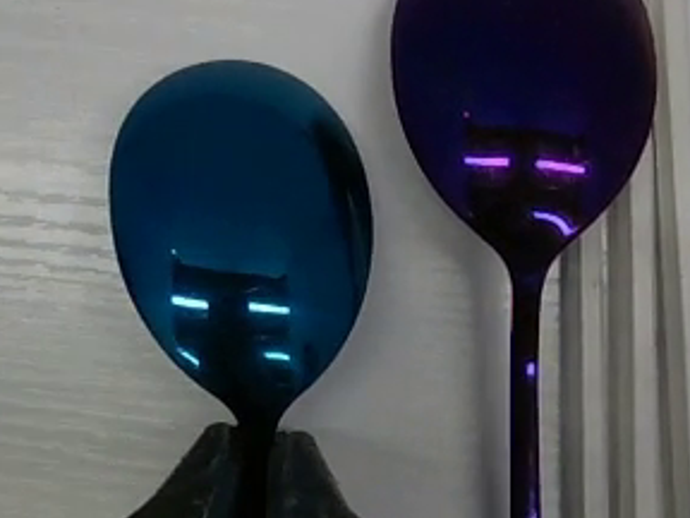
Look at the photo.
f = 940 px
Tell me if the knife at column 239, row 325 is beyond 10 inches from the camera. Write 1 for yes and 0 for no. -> knife not visible
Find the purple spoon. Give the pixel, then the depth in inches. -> column 523, row 68, 5.4 inches
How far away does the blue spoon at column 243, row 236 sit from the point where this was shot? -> 5.2 inches
